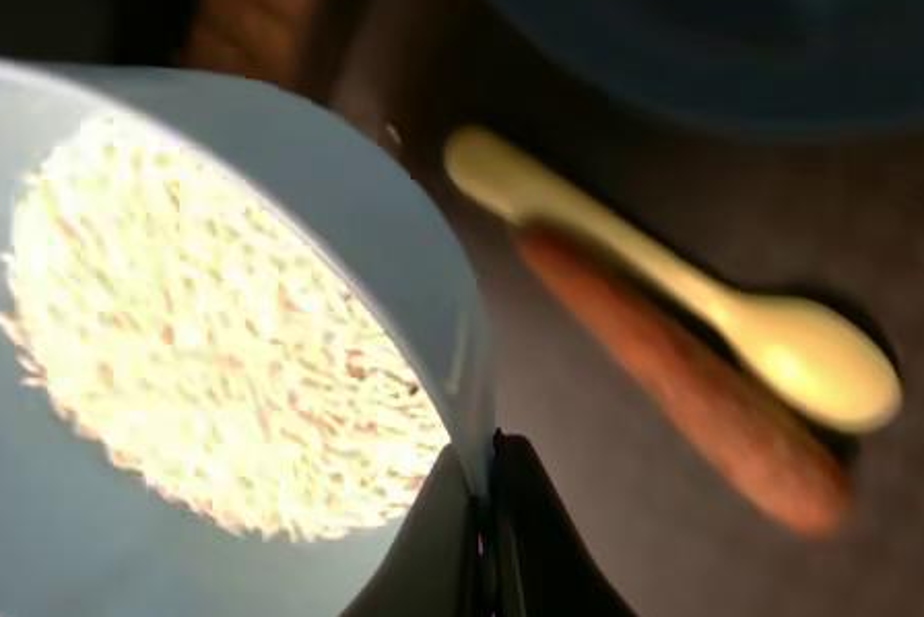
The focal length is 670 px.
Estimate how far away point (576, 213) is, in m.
0.220
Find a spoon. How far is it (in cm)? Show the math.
Location: (809, 353)
Endpoints: (460, 130), (895, 411)
Size in the image = √((895 − 460)² + (411 − 130)²) = 518 px
Physical size ≈ 16.3 cm
Distance = focal length × physical size ÷ size in the image = 670 × 16.3 ÷ 518 = 21.1 cm
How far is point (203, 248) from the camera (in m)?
0.119
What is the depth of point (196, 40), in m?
0.249
